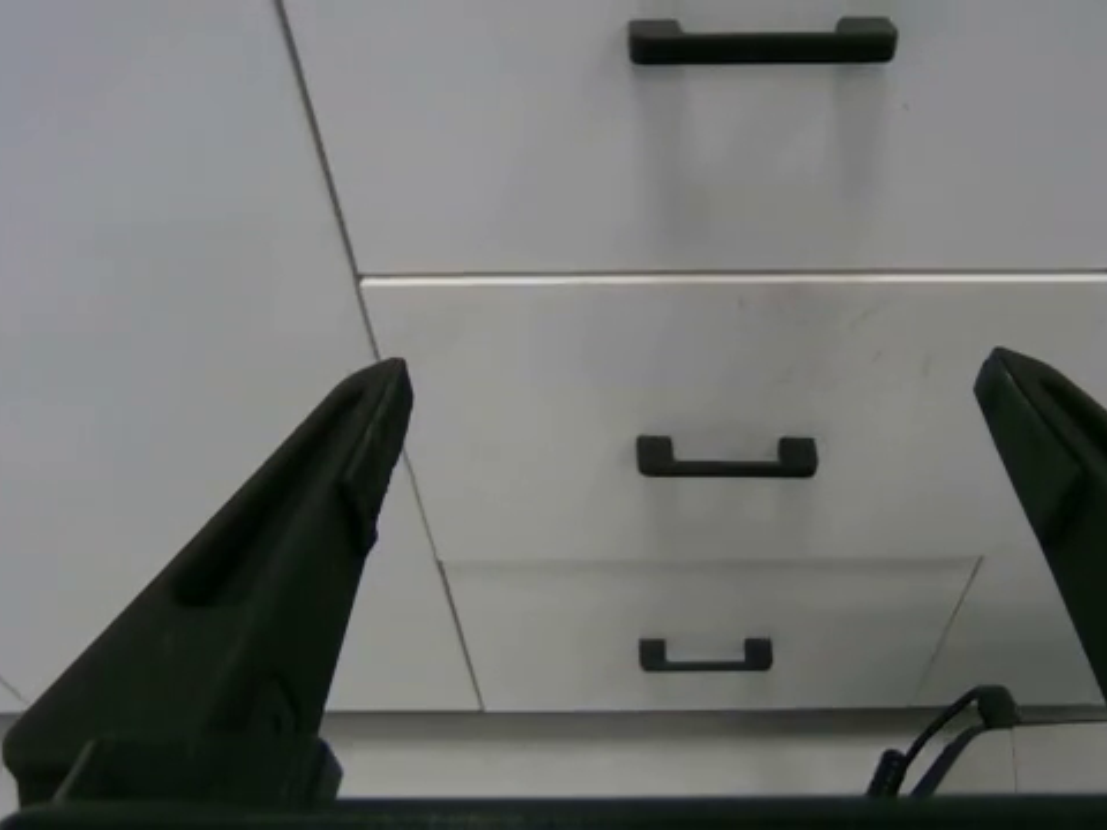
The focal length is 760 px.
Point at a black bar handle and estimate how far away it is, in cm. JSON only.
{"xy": [861, 42], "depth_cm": 28.7}
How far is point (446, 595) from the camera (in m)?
0.533
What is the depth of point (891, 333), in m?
0.387
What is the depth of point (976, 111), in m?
0.316
